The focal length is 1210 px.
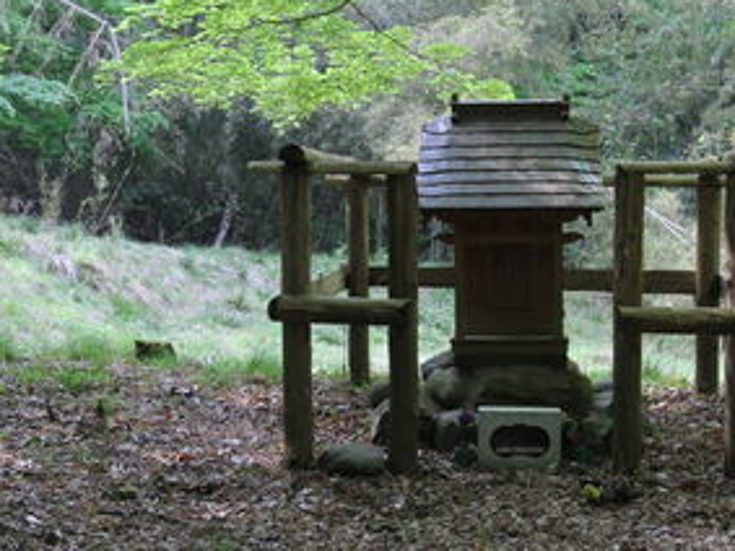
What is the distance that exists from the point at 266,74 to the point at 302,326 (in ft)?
12.5

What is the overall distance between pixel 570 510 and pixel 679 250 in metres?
10.7

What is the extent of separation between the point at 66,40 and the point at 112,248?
11.6ft

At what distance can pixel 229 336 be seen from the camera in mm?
13257

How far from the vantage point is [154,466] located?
5.89m

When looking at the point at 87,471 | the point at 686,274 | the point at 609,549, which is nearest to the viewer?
the point at 609,549

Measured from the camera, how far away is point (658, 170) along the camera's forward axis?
5.97 metres

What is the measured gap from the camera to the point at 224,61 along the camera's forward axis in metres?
8.10

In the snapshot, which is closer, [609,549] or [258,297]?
[609,549]

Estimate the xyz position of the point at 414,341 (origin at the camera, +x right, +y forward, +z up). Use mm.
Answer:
(233, 5987, -323)

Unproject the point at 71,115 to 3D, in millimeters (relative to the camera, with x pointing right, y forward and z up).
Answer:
(-4182, 17728, 2288)

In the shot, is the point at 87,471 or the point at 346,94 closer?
the point at 87,471

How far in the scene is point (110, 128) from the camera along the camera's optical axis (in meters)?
17.8

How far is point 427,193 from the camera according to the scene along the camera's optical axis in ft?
20.6

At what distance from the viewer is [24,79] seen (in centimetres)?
1559

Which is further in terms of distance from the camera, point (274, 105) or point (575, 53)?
point (575, 53)

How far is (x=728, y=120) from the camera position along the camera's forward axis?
17.1 metres

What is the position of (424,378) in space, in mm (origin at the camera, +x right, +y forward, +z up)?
(324, 6813, -569)

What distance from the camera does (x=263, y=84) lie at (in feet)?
27.0

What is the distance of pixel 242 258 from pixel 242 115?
2.14m

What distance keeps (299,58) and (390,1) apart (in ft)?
29.8

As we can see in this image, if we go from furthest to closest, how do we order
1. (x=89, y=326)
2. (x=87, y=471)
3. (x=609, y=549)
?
(x=89, y=326), (x=87, y=471), (x=609, y=549)

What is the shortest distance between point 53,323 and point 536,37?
8107 mm
